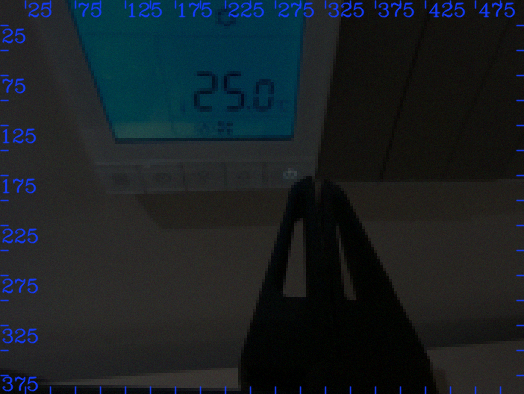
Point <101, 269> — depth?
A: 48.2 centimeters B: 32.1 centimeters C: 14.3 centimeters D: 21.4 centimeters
D

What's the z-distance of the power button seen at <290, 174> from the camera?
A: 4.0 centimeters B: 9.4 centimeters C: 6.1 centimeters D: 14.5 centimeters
D

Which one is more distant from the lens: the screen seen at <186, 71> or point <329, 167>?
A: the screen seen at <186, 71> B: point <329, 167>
B

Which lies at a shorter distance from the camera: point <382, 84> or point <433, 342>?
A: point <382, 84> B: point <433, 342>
A

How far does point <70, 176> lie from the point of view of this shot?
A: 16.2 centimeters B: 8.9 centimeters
A

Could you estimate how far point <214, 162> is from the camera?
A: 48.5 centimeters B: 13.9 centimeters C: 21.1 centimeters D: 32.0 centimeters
B

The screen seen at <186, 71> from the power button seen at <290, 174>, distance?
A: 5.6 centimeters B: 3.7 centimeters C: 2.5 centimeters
A

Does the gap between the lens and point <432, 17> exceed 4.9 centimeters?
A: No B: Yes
B

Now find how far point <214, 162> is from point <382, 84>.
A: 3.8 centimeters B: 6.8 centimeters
B

